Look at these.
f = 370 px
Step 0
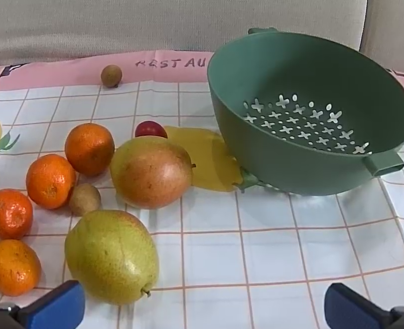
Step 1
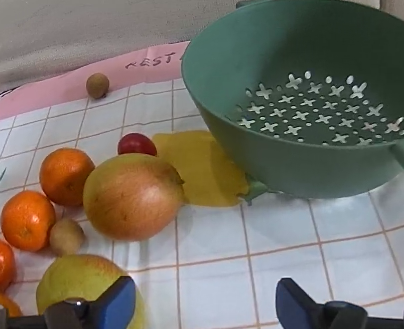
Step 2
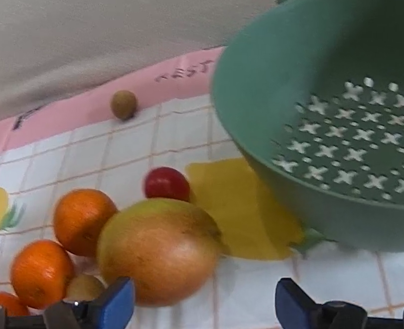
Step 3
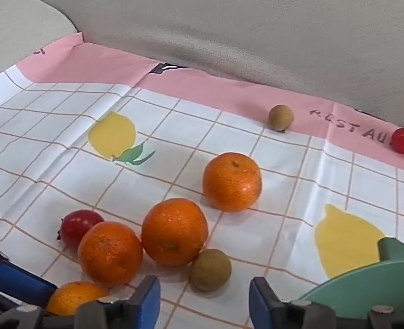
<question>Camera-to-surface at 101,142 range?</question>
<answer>13.8 in</answer>
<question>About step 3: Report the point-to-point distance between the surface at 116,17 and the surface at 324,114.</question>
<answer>13.4 in</answer>
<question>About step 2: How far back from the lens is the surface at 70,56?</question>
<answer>17.6 in</answer>
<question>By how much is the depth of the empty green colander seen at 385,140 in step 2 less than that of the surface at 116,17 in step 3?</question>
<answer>11.4 in</answer>
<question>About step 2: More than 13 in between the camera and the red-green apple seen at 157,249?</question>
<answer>no</answer>
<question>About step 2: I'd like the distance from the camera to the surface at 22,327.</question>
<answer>3.1 in</answer>
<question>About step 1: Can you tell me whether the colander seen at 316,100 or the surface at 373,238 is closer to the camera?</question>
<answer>the surface at 373,238</answer>
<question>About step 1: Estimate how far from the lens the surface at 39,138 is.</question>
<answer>14.6 in</answer>
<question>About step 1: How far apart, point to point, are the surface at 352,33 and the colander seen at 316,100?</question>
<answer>2.9 in</answer>
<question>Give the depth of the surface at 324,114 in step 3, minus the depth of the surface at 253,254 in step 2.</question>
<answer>7.4 in</answer>
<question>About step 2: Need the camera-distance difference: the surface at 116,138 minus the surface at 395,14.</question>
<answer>4.2 in</answer>
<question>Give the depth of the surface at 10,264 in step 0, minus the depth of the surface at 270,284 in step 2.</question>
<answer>1.6 in</answer>
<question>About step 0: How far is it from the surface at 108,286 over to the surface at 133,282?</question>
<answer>0.7 in</answer>
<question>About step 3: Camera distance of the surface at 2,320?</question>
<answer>3.0 in</answer>
